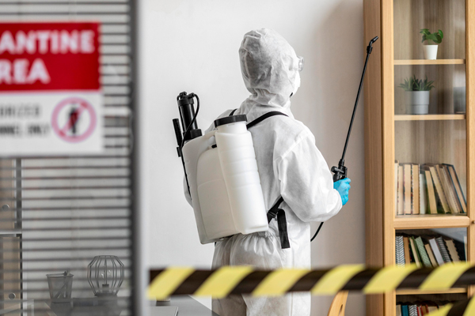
is the backpack sprayer tank located at (221, 174) more distant from the lens than the book located at (408, 189)
(yes/no) No.
Would the spot at (224, 78) be farther from the viewpoint than the spray wand? (yes/no) Yes.
The black hose located at (184, 138) and the spot at (157, 178): which one is nearer to the camera? The black hose located at (184, 138).
Where along the depth axis is the spot at (98, 115), counting from the camera? Approx. 1.39 metres.
Depth to the spot at (210, 16), please. Approx. 3.32 metres.
Length of the straight line joining the book located at (408, 189) and the backpack sprayer tank located at (221, 174)? Approx. 1.29 metres.
